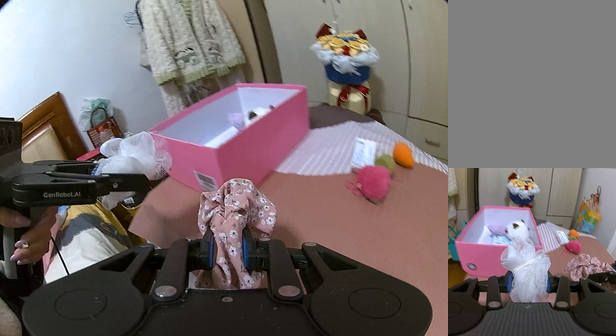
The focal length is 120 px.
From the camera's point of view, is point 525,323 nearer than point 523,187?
Yes

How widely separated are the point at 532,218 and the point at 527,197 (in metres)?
0.485

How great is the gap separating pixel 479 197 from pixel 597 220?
108.4 cm

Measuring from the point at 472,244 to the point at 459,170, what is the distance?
1.126 metres

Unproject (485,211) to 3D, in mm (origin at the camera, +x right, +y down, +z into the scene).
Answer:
(-201, -175, 450)

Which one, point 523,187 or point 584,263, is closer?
point 584,263

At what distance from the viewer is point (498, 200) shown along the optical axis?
39.15 inches

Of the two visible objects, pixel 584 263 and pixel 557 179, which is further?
pixel 557 179

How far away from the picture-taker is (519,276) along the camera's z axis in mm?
122

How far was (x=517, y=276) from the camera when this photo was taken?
0.122 meters

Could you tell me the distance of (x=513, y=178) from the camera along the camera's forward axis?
773 mm

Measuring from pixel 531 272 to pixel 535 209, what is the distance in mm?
1112

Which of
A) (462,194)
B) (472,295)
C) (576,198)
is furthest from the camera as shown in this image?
(576,198)

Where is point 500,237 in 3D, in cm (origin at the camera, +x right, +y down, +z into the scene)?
(-11.6, -5.3, 41.4)

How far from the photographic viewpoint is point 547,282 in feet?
0.388

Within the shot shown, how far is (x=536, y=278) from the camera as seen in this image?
121mm

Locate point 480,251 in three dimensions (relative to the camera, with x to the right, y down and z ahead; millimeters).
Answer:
(-113, -1, 238)

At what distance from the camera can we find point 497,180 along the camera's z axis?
0.871 meters

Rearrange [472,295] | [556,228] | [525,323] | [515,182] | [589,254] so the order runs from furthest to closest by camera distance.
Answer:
[515,182] → [556,228] → [589,254] → [472,295] → [525,323]

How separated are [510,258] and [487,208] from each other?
40.8 centimetres

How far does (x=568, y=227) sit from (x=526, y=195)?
774 mm

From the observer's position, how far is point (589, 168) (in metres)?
0.866

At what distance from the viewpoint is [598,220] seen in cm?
85.5
